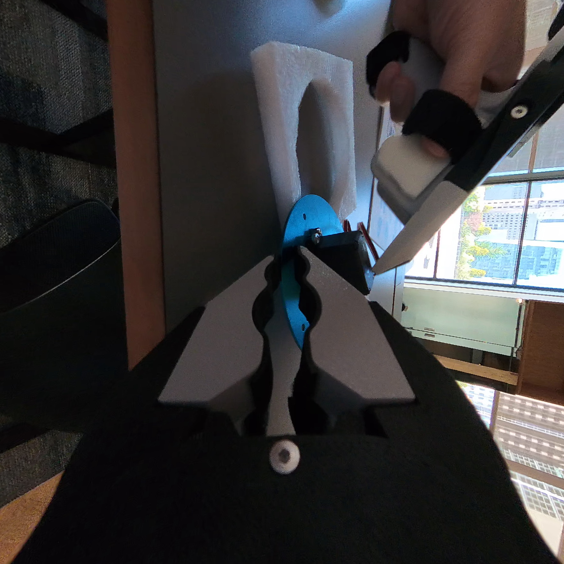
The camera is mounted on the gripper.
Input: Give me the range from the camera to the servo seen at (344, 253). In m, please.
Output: 0.16m
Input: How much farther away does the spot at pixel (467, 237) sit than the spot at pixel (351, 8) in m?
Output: 2.81m
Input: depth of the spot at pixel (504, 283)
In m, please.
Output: 2.91m
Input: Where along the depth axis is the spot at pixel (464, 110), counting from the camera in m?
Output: 0.12m
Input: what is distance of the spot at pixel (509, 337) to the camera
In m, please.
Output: 2.69m
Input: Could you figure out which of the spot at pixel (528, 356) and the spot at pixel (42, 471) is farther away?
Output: the spot at pixel (528, 356)
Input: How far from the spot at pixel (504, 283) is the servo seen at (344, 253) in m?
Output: 3.75m
